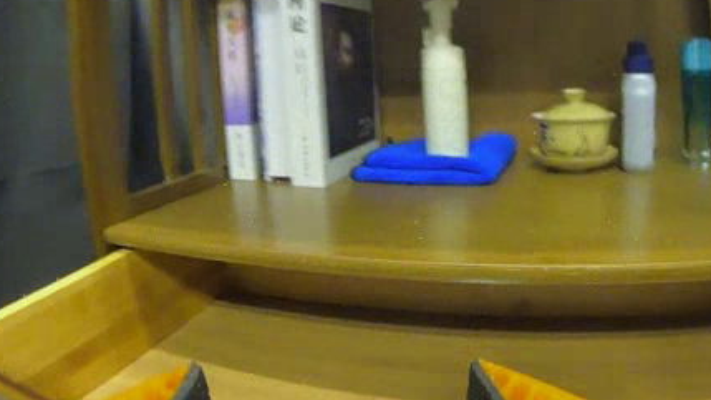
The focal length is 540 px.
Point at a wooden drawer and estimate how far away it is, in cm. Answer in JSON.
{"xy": [133, 314], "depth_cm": 36.6}
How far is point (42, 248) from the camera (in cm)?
89.4
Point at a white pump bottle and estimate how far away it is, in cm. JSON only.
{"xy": [443, 68], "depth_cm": 50.7}
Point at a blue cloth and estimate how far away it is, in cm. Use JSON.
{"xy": [398, 165], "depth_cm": 49.2}
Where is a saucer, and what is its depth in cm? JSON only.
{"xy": [554, 160], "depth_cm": 46.7}
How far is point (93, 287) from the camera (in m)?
0.337
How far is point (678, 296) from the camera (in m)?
0.344
